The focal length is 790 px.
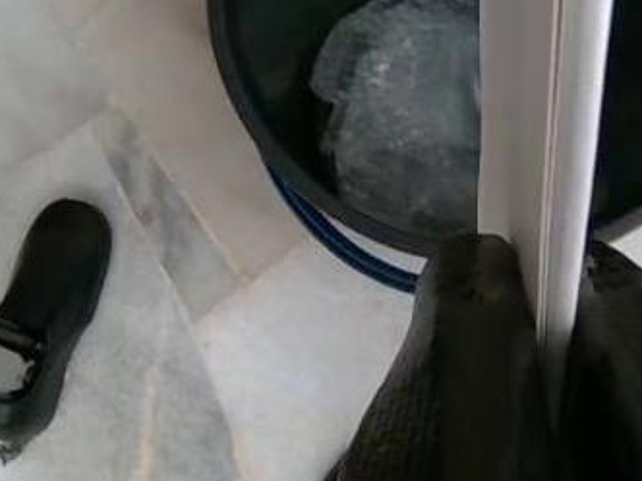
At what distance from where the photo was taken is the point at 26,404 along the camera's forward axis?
0.62 meters

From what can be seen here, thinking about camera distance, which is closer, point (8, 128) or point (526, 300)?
point (526, 300)

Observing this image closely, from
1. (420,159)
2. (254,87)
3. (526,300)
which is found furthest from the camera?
(420,159)

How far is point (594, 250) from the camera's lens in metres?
0.08

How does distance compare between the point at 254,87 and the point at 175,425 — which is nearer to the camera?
the point at 254,87

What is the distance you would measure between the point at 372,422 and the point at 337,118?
1.867 ft

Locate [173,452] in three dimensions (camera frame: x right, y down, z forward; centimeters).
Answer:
(-12.0, 17.5, 66.8)

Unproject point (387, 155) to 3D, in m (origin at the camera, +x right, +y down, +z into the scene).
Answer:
(0.053, -0.068, 0.614)

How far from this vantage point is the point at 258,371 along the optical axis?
668 millimetres

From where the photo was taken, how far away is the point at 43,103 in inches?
27.75

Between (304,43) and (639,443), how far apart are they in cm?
56.2

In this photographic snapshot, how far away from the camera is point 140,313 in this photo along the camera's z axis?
0.68 metres

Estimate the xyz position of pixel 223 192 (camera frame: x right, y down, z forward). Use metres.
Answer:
(-0.083, -0.043, 0.683)

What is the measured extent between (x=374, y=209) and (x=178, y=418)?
239 mm

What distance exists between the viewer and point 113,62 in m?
0.70

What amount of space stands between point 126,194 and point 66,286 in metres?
0.10

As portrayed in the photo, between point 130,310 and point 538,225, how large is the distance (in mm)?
638

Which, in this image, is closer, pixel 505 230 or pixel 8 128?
pixel 505 230

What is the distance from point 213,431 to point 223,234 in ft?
0.54

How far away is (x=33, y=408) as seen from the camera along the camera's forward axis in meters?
0.63

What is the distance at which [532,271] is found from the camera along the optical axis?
0.240 ft

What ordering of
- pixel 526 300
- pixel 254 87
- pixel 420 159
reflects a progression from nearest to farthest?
pixel 526 300, pixel 254 87, pixel 420 159

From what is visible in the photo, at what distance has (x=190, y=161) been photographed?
2.259ft
